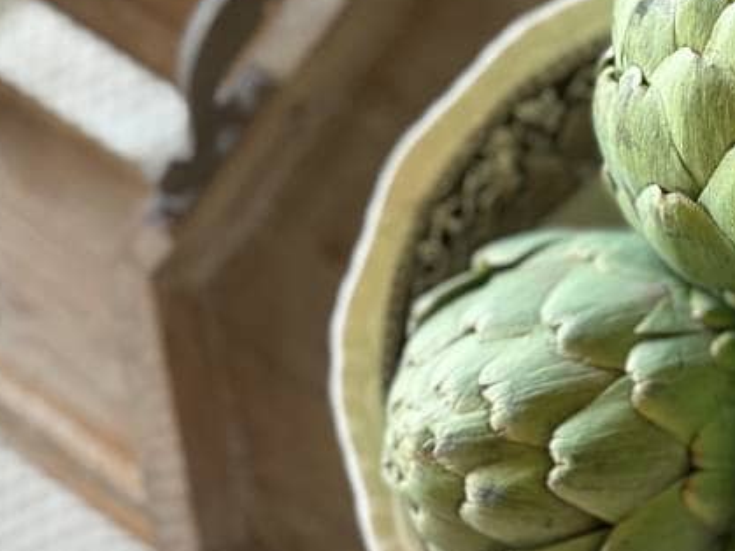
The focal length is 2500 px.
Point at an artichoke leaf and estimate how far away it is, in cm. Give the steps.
Location: (613, 457)
Opposite edges: (549, 472), (681, 443)
Size in the image = sqrt((681 - 549)^2 + (472 - 443)^2) = 135 px
Physical size ≈ 3.2 cm
Distance = focal length * physical size / size in the image = 2500 * 3.2 / 135 = 59.3 cm
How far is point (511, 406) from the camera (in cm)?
59.5
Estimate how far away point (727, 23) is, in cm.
55.2
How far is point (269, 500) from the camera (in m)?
0.76
